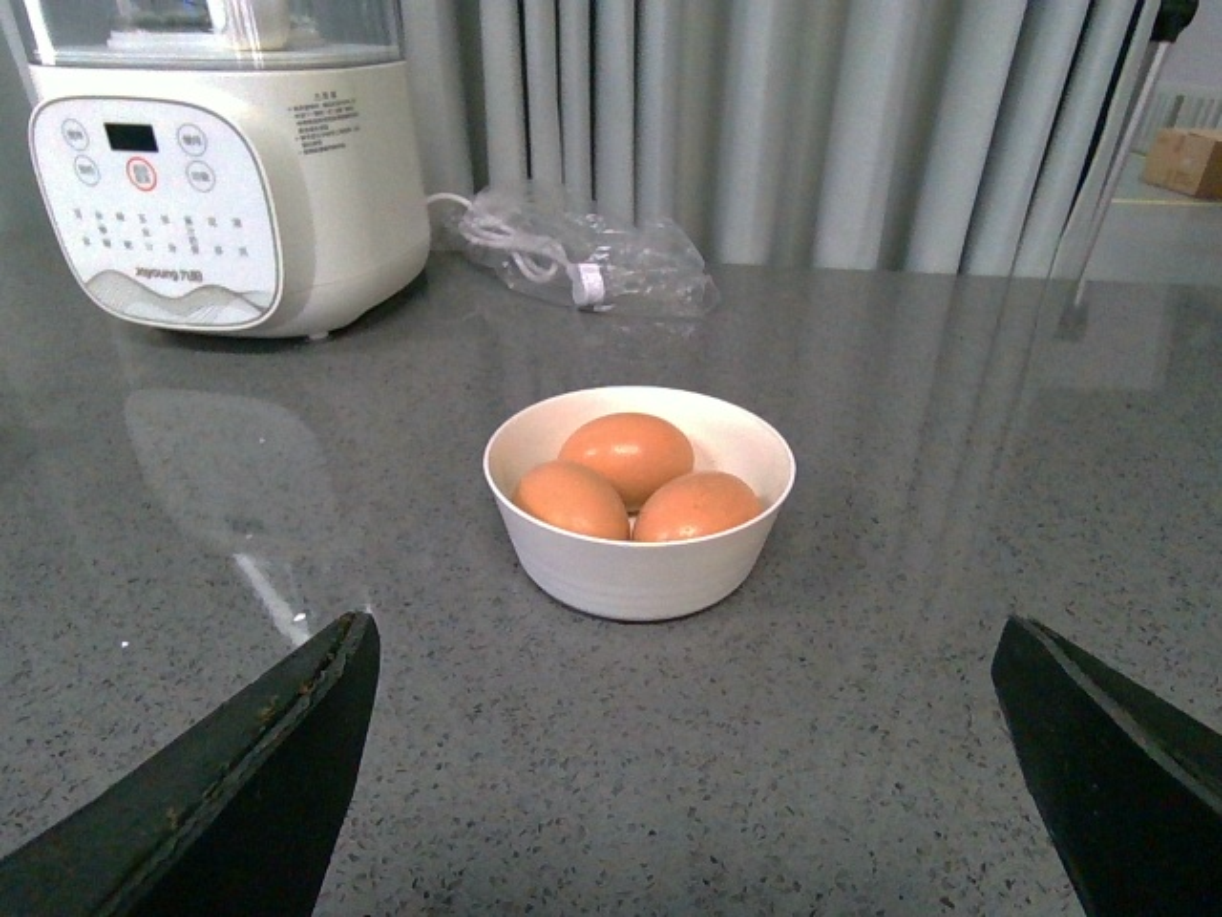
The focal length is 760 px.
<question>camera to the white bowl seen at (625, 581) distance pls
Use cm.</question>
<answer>25.5 centimeters</answer>
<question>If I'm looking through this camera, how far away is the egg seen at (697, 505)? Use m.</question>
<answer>0.265 meters</answer>
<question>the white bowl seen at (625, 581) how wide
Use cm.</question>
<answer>10.4 centimeters</answer>
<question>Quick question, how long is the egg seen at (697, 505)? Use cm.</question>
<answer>4.5 centimeters</answer>
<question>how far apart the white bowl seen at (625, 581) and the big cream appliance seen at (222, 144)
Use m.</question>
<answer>0.341 meters</answer>
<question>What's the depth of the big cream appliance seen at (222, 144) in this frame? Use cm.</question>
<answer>40.9 centimeters</answer>
